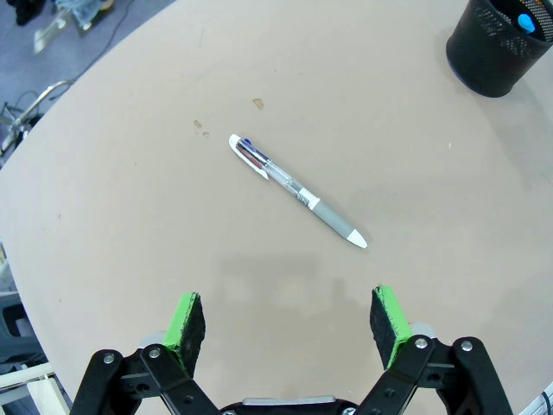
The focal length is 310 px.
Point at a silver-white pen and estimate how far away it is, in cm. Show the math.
Location: (295, 189)
Edge pixels: (230, 137), (364, 248)
Size in the image = sqrt((364 - 230)**2 + (248 - 137)**2) = 174 px
Physical size ~ 14.1 cm
Distance from the camera = focal length * physical size / size in the image = 310 * 14.1 / 174 = 25.1 cm
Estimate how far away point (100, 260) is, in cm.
27.1
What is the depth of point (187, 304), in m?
0.126
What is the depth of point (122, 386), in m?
0.085
